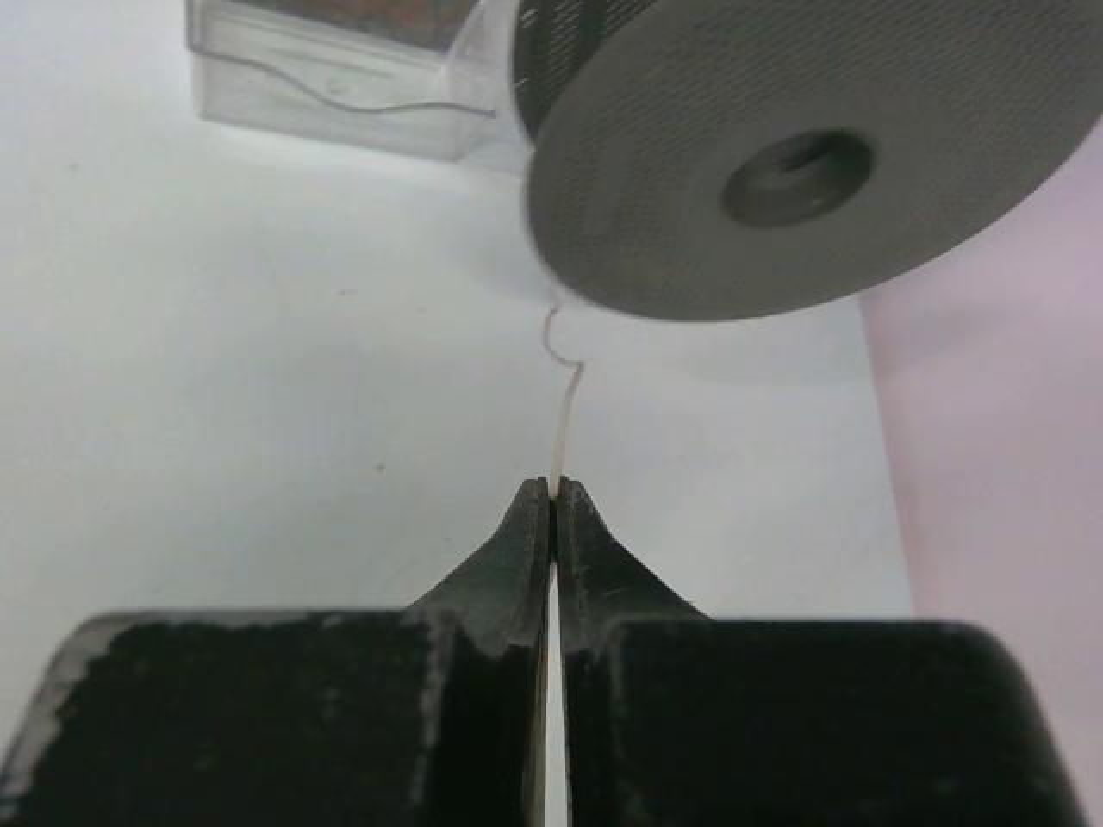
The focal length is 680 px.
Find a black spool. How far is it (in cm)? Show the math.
Pixel: (655, 207)
Opposite edges: (531, 161), (1065, 161)
Span in pixels = 1065 − 531 = 534 px
True span ≈ 18.8 cm
Distance from the camera = focal length × true span / span in pixels = 680 × 18.8 / 534 = 23.9 cm
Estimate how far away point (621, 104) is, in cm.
20.3
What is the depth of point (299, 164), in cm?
39.6
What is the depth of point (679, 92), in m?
0.202
